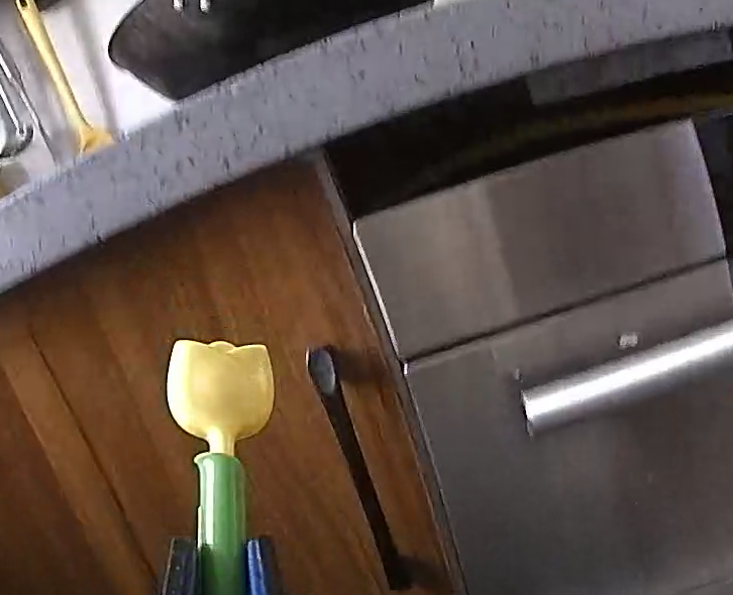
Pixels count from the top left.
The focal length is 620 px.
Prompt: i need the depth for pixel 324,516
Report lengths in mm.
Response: ~338 mm

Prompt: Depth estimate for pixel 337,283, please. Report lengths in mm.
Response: ~315 mm

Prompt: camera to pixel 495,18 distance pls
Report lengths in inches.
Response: ~10.4 in

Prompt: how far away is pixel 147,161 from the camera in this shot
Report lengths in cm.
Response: ~27.7 cm

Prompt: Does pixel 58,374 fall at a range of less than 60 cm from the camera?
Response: yes

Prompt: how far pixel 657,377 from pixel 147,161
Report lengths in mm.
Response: ~261 mm

